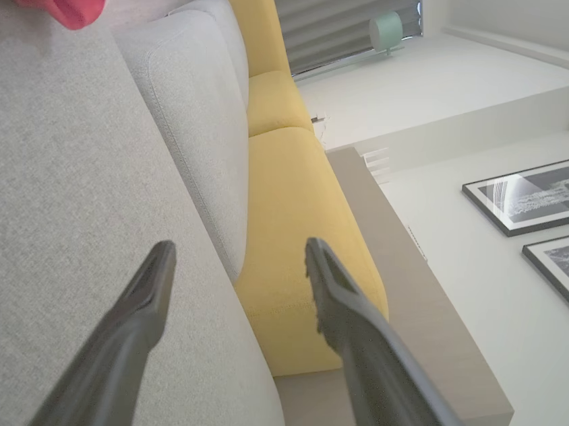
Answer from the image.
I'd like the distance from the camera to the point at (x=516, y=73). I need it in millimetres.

2313 millimetres

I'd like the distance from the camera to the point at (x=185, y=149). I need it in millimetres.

594 millimetres

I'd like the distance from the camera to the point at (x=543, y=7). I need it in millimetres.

2458 millimetres

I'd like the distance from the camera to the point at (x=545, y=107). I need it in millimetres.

2069 millimetres

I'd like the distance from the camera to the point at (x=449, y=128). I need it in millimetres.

2075 millimetres

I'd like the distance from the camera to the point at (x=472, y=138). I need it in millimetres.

2128 millimetres

